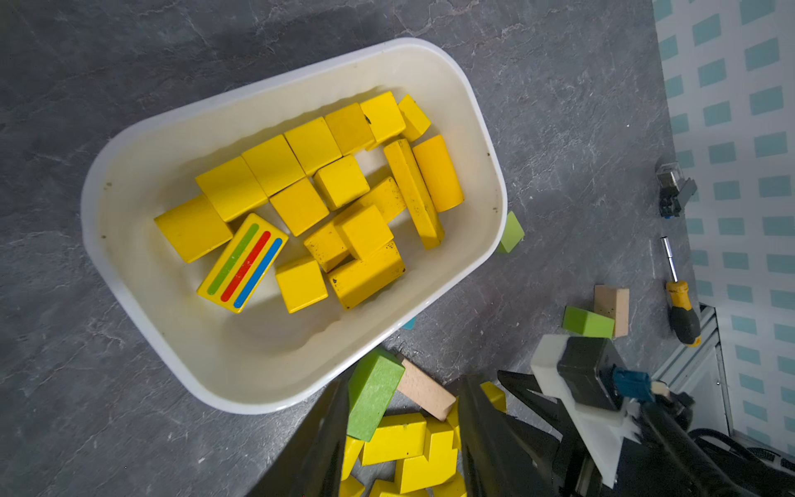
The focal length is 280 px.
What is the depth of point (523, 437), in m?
0.243
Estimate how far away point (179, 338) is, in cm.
15.0
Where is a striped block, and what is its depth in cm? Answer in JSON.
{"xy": [243, 263], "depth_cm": 18.0}
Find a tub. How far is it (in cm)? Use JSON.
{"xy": [275, 387], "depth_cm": 17.1}
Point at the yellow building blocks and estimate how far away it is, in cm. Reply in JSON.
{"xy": [340, 185], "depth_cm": 20.5}
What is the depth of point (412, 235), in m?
0.260
